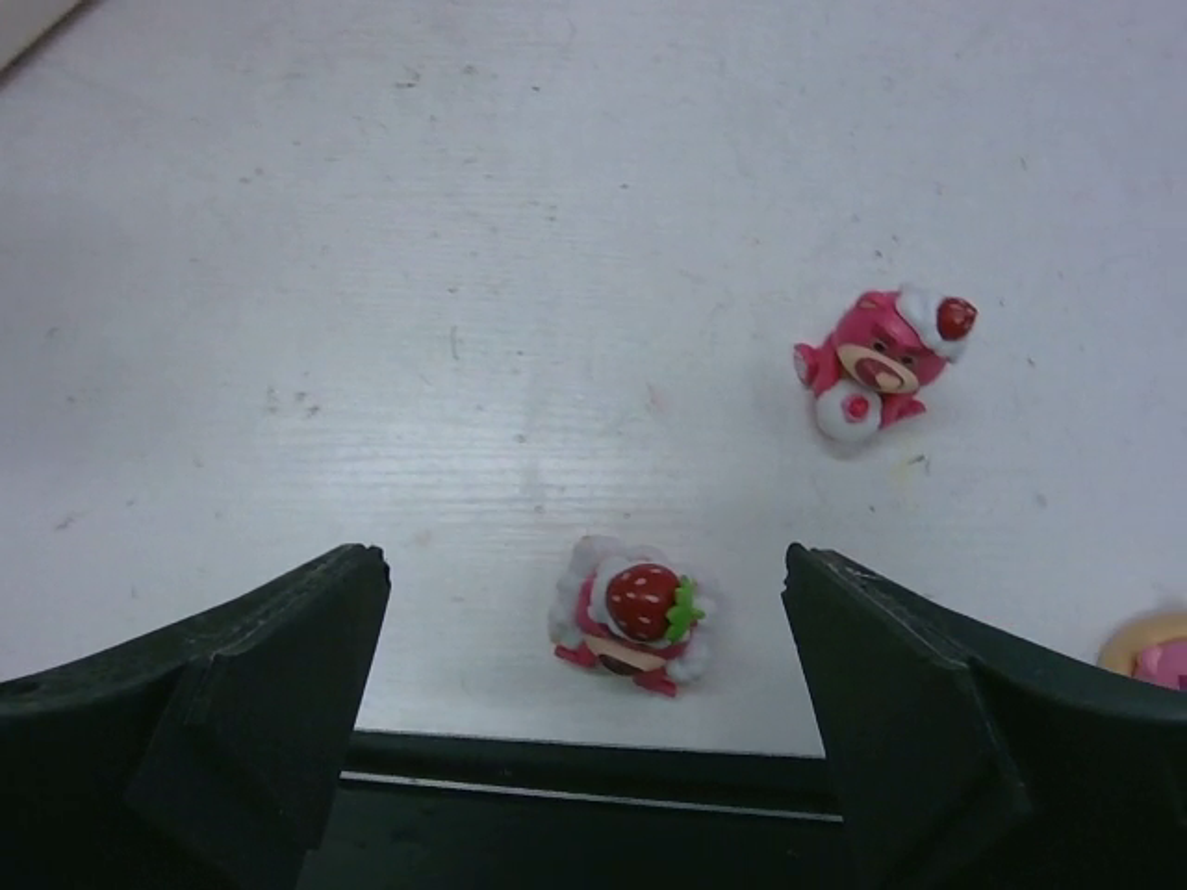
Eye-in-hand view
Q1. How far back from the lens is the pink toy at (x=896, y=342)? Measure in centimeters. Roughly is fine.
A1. 22

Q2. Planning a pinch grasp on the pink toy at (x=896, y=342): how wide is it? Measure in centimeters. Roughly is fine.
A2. 3

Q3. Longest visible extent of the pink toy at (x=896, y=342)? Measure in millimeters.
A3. 59

